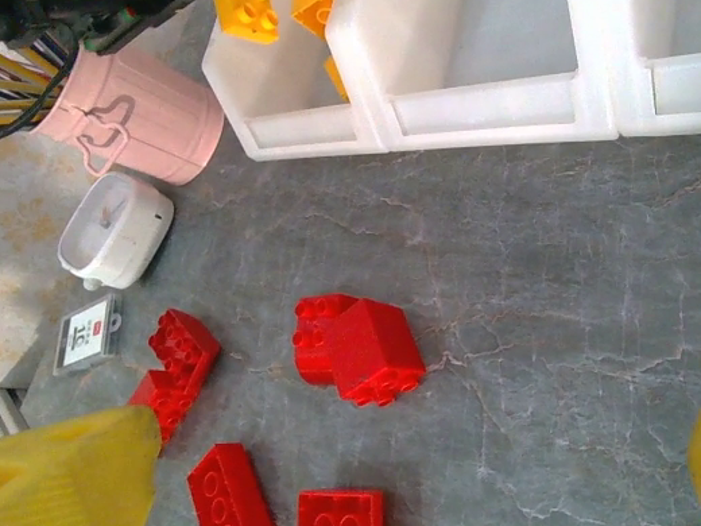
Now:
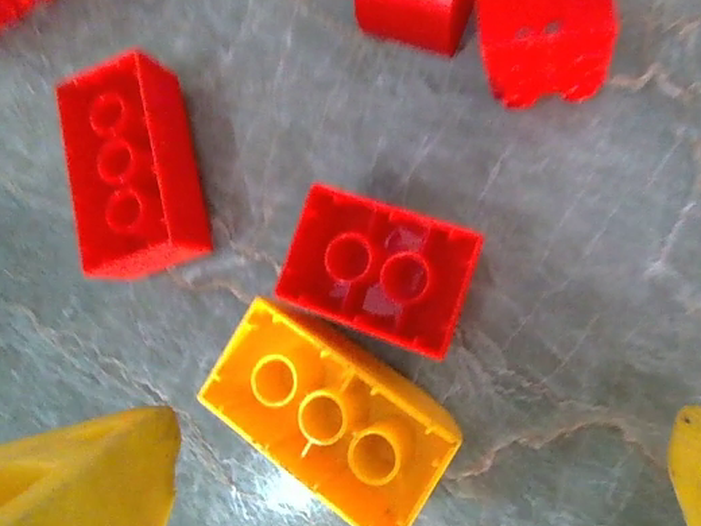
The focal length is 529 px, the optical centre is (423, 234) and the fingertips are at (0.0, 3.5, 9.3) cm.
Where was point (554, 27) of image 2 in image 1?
[363, 377]
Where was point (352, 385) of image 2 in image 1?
out of view
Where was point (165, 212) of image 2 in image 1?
out of view
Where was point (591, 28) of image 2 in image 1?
[377, 373]
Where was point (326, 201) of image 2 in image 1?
[306, 499]
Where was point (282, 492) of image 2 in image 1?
out of view
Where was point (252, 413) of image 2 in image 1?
out of view
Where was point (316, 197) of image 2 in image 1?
[301, 499]
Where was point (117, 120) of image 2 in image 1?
[215, 486]
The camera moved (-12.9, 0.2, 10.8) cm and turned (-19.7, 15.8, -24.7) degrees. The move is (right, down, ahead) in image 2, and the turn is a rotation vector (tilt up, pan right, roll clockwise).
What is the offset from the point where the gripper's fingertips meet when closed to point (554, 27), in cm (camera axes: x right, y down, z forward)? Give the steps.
Match in image 1: (363, 377)
Lens distortion: small
With the camera's turn undone = (363, 377) rotated by (19.7, -15.8, 24.7) degrees = (194, 127)
Disparity in x = 194 - 554 = -360 px
Pixels from centre = 194 - 423 = -229 px
Depth = (focal length * move right - pixels from centre * move ahead) / disparity = (529 * (-12.9) - (-229) * 10.8) / (-360) = (-6824.1 - (-2473.2)) / (-360) = -4350.9 / (-360) = 12.1 cm
Right of the camera = (x - centre x) * depth / focal length = (554 - 423) * 12.1 / 529 = 3.0 cm
Down from the camera = (y - centre y) * depth / focal length = (27 - 234) * 12.1 / 529 = -4.7 cm
Offset = (right, down, depth) - fingertips = (3.0, -4.7, 12.1) - (0.0, 3.5, 9.3) = (3.0, -8.2, 2.8) cm
Between the fingers? no
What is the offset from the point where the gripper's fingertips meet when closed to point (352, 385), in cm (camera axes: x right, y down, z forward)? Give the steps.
Match in image 1: out of view, so can't triangulate
Depth ~ 13.5 cm
Right of the camera = (x - centre x) * depth / focal length = (352 - 423) * 13.5 / 529 = -1.8 cm
Down from the camera = (y - centre y) * depth / focal length = (385 - 234) * 13.5 / 529 = 3.9 cm
Offset = (right, down, depth) - fingertips = (-1.8, 3.9, 13.5) - (0.0, 3.5, 9.3) = (-1.8, 0.4, 4.2) cm
Between the fingers? no
